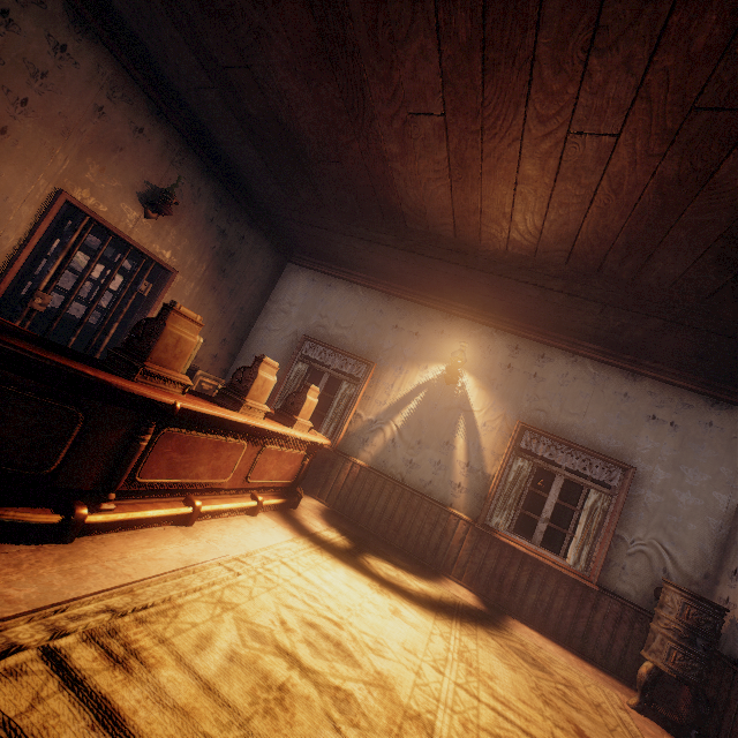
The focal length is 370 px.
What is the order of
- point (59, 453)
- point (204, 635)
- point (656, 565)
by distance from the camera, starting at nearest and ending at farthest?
point (204, 635) < point (59, 453) < point (656, 565)

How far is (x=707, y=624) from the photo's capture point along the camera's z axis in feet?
12.1

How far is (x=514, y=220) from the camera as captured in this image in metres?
3.82

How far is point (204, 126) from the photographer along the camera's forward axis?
15.6 ft

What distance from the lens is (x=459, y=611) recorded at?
13.3 feet

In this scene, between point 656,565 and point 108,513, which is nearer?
point 108,513

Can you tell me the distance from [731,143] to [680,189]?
16.9 inches

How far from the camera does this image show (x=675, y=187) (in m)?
2.74

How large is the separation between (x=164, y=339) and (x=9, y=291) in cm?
481

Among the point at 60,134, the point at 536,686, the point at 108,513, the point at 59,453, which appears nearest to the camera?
the point at 59,453

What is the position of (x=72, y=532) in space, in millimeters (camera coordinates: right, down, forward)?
(-1757, 966, 2184)

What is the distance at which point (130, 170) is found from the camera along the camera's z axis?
4461mm

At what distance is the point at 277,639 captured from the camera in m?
2.16

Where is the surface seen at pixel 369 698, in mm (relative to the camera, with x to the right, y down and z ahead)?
(3, 1828, 2049)

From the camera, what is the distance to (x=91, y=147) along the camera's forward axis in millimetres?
4047

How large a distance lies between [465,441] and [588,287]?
2.70 meters

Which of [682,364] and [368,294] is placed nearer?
[682,364]

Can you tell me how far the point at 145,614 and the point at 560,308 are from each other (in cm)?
528

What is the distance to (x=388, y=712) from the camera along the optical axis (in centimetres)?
201

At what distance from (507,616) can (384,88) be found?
19.8 feet

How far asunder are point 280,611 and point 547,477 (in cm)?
560

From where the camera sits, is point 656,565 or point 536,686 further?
point 656,565

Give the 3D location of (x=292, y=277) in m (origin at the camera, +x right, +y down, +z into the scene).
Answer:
(-1.55, -1.85, 7.46)
